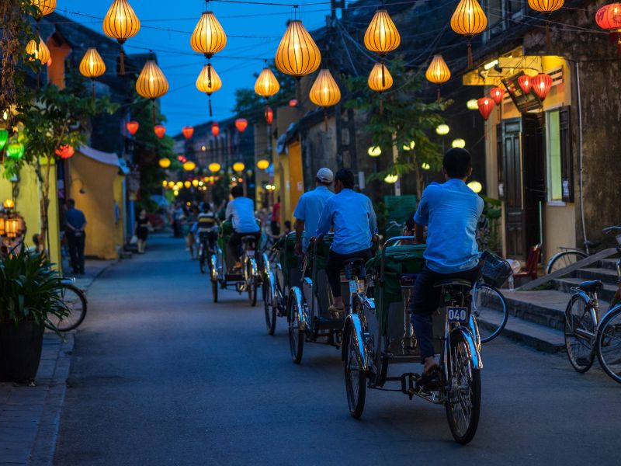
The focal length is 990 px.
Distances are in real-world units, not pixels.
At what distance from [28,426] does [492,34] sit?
15.2 m

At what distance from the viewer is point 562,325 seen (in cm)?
1193

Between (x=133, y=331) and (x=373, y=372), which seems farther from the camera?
(x=133, y=331)

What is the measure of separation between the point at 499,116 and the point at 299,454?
570 inches

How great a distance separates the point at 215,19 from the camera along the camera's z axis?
12996mm

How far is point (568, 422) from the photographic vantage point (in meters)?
7.29

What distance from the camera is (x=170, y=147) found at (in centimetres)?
5722

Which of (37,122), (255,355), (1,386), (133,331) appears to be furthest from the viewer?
(37,122)

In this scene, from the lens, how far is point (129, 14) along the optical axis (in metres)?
12.6

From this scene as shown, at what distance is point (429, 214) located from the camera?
7.02 m

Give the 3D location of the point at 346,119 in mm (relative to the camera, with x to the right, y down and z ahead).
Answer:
(1227, -3845, 33667)

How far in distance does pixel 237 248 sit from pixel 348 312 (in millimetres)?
7703

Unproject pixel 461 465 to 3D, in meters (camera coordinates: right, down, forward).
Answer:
(0.93, 1.43, 6.10)

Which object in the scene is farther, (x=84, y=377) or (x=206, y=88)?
(x=206, y=88)

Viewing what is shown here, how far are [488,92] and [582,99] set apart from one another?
414cm

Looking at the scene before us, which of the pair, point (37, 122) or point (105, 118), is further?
point (105, 118)

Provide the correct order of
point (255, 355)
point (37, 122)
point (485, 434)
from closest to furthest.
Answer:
1. point (485, 434)
2. point (255, 355)
3. point (37, 122)

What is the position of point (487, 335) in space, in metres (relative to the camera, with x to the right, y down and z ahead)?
(2.22, 1.29, 12.49)

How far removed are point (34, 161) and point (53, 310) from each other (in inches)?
514

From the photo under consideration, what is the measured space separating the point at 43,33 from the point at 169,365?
2236 cm

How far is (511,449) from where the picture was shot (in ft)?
21.3

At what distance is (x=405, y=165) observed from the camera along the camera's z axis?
22.5 meters

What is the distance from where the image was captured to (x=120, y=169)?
39446 mm
